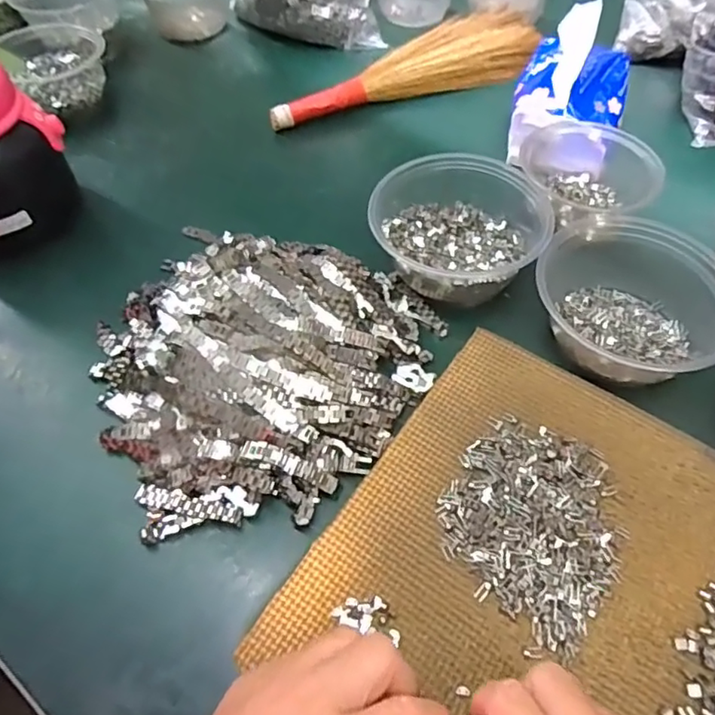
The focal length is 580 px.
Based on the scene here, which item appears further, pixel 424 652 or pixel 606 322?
pixel 606 322

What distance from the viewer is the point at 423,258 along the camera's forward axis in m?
0.458

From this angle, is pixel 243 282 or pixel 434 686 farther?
pixel 243 282

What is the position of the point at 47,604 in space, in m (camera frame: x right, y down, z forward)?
(-0.174, 0.138, 0.347)

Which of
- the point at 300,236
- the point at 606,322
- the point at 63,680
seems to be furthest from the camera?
the point at 300,236

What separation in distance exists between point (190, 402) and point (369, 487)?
12.1cm

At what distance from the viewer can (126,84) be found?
2.176ft

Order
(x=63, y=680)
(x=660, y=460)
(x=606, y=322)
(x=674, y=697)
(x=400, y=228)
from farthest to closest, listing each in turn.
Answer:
(x=400, y=228) > (x=606, y=322) > (x=660, y=460) > (x=63, y=680) > (x=674, y=697)

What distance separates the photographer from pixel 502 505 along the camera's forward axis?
0.346 m

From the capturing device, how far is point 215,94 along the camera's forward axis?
62.9 cm

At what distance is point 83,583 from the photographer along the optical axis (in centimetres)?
35.4

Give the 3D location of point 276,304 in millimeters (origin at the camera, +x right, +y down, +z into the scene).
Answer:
(-54, -36, 390)

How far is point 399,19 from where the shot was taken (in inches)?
27.79

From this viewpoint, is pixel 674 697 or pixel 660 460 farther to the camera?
pixel 660 460

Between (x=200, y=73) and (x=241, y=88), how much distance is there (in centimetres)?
6.1

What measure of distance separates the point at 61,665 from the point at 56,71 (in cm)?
53.9

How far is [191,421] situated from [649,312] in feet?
1.114

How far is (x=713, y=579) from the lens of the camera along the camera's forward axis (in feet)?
1.057

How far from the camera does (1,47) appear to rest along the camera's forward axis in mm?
602

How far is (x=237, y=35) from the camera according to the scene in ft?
2.295

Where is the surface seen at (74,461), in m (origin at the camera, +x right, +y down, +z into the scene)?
(-0.185, 0.067, 0.397)

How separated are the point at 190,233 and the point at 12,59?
0.303 meters

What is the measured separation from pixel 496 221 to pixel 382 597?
1.001ft
